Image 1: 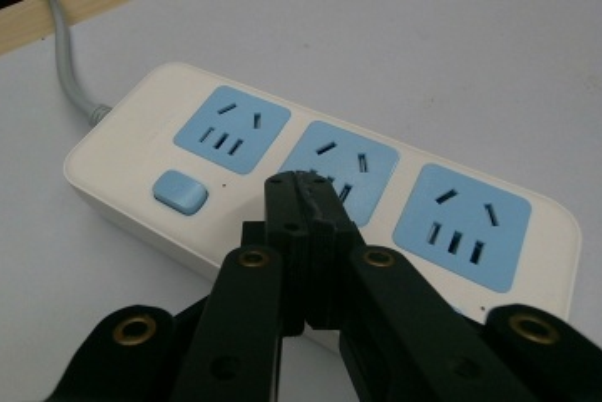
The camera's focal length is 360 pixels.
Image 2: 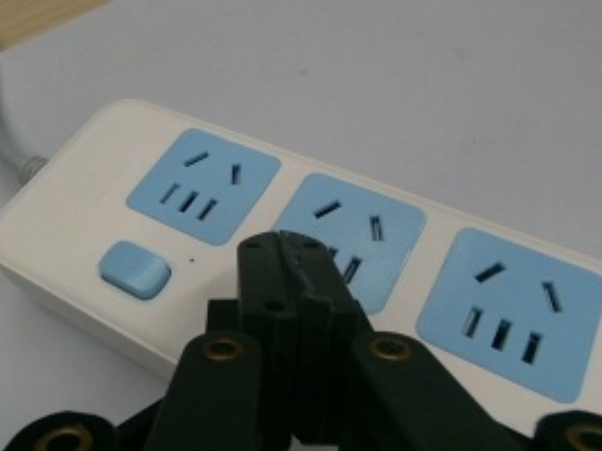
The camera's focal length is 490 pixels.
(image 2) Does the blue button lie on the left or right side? left
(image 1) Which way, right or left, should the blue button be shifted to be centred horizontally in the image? right
